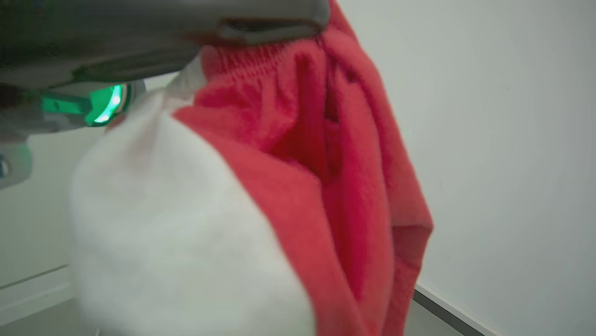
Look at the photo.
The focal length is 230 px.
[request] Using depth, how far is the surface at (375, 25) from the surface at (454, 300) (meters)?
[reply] 0.783 meters
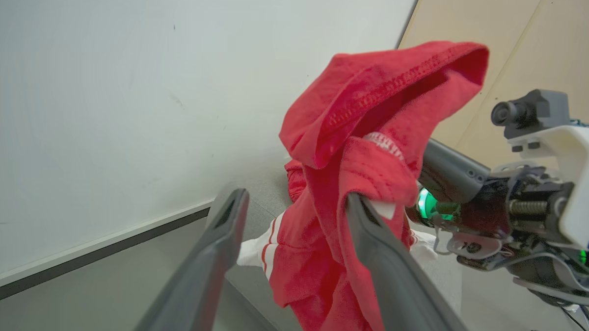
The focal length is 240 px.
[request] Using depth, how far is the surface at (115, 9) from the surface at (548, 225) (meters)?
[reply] 0.638 meters
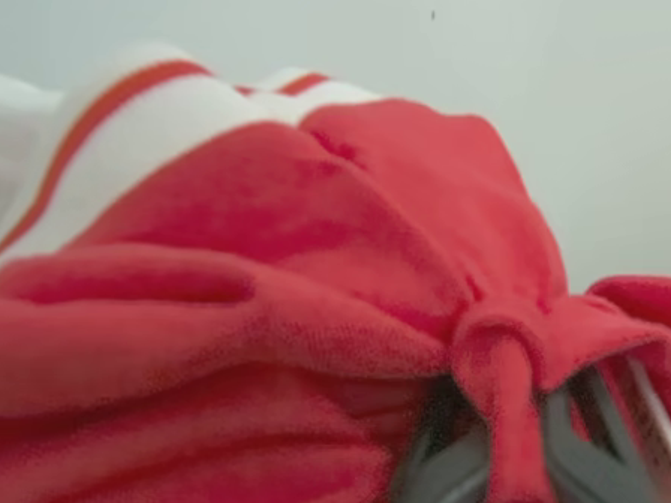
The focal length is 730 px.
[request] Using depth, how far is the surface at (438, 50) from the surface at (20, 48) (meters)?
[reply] 0.351 meters
